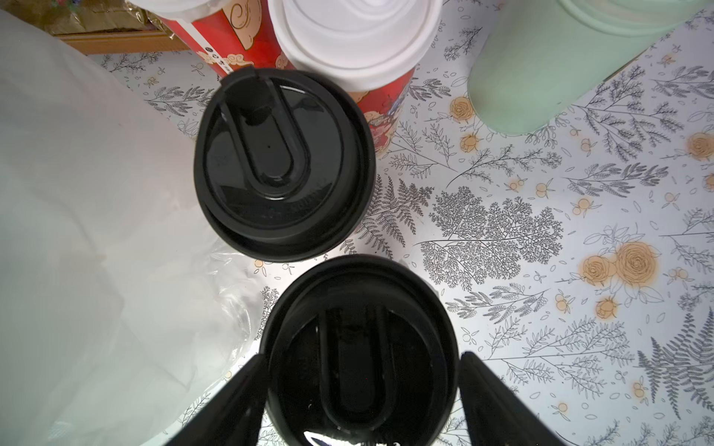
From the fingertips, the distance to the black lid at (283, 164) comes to 8.3 centimetres.
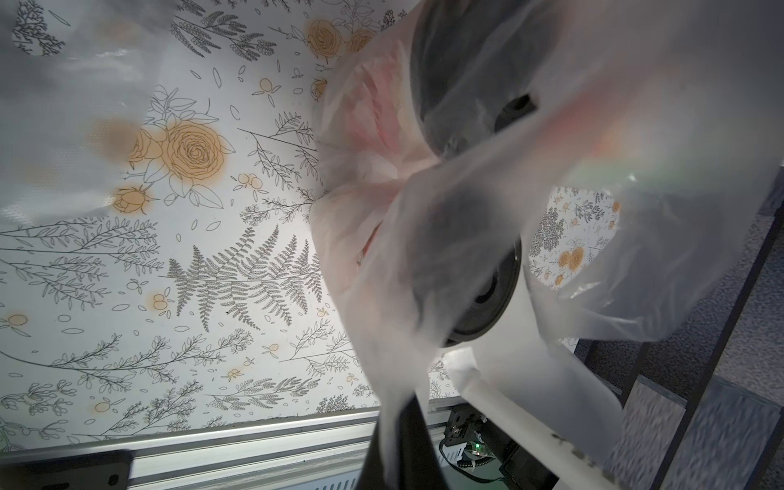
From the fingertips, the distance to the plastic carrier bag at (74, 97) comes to 27.1 centimetres.
